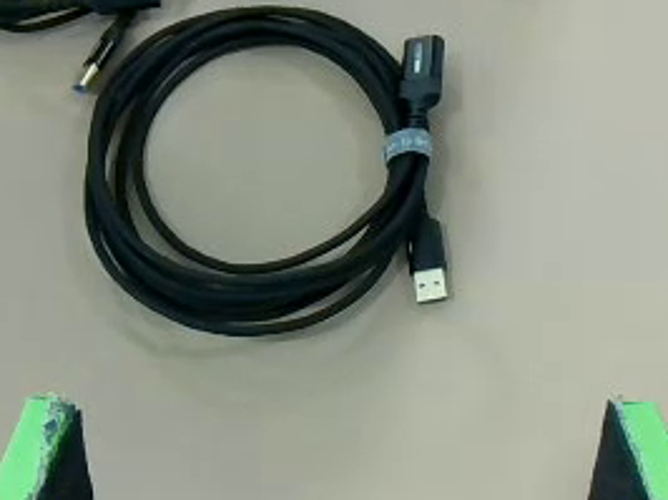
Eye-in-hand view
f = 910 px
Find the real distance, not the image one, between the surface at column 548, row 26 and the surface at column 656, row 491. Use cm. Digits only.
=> 32.4
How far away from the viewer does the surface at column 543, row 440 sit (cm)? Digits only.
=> 33.9
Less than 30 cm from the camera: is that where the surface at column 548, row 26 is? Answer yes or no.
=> no
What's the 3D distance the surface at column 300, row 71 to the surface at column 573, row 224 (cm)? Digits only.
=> 13.9
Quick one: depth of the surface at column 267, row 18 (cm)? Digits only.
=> 40.4
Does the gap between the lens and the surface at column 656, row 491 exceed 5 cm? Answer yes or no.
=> yes
